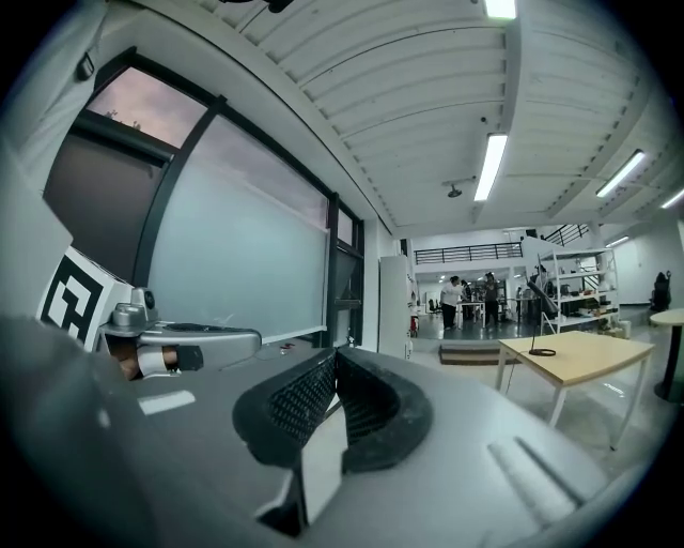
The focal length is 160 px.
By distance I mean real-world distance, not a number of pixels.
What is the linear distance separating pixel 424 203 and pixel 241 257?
292.3cm

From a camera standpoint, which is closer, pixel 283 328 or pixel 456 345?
pixel 283 328

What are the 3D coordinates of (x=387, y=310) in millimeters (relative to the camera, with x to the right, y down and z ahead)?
(708, 632, 2298)

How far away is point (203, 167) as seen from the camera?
0.780 m

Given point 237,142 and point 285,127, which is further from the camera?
point 285,127

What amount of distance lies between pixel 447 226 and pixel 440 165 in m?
1.752

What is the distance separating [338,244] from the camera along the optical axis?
2.026 metres

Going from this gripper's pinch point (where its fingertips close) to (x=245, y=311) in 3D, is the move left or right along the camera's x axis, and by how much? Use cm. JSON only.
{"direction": "left", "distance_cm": 66.1}

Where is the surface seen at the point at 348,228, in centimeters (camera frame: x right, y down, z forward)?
(15.4, -65.7, 262.0)

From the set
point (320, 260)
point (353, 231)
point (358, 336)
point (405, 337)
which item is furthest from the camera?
point (353, 231)

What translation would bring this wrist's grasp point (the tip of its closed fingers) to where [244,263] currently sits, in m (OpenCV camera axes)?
(-0.674, -0.085, 0.952)

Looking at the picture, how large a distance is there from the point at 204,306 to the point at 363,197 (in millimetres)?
2188

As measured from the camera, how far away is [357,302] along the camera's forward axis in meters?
2.451

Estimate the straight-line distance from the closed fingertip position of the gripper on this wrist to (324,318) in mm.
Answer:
1736

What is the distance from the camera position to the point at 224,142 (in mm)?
885

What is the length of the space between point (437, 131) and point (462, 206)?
178.8 cm

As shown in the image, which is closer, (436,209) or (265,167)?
(265,167)

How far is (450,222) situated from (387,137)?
8.154 ft

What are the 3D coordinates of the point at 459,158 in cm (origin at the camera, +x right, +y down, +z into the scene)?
(147.0, -134.6, 149.3)

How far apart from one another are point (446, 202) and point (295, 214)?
2583 mm

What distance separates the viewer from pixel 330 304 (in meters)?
1.776

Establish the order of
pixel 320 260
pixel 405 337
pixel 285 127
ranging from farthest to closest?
pixel 405 337 → pixel 320 260 → pixel 285 127

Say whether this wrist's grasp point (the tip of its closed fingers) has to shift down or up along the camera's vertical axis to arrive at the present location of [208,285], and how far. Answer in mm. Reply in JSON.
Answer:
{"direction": "down", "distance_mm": 52}

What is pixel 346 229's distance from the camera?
2.551 metres

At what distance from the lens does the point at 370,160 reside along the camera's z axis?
1757 millimetres

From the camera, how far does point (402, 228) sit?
3.549 metres

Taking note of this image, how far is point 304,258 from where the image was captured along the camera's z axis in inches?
63.05
